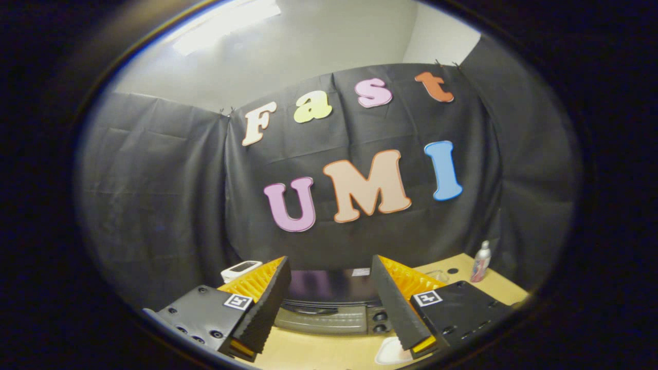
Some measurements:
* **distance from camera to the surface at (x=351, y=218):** 29 inches.
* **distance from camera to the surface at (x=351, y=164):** 29 inches.
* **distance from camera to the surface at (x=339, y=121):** 30 inches.
